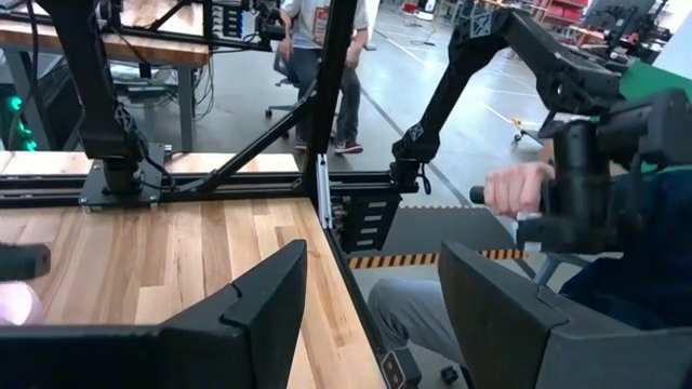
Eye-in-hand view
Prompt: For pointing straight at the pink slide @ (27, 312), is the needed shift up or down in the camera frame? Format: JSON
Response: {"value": "down"}

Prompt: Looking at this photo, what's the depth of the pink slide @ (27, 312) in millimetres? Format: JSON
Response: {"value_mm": 287}

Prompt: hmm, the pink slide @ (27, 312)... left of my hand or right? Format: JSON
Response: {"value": "left"}

